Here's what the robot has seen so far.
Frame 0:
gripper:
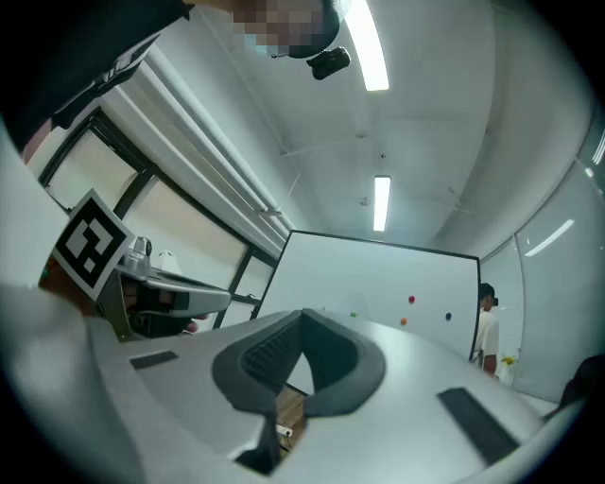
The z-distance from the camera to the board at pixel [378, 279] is 0.684 metres.
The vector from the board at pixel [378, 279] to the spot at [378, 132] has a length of 2.002 metres.
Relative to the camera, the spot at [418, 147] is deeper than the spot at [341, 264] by 0.730 metres.
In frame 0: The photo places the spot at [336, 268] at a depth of 0.788 metres.
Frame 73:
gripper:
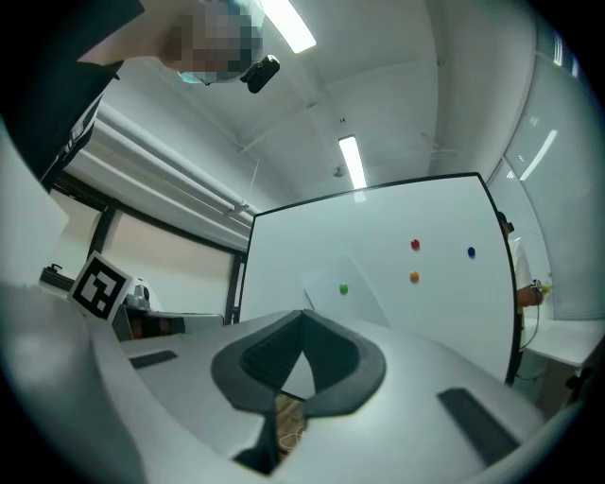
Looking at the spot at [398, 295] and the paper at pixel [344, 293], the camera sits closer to the spot at [398, 295].
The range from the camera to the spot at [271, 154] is 2.211 metres.
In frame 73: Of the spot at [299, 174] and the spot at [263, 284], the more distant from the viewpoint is the spot at [299, 174].
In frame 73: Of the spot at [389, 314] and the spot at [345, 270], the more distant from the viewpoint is the spot at [345, 270].
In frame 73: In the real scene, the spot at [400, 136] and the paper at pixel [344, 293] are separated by 2.557 metres, point to point.
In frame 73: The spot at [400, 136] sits 1.689 metres from the camera.
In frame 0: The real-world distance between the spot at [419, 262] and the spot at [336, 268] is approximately 0.461 metres.
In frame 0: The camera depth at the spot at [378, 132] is 1.555 metres.
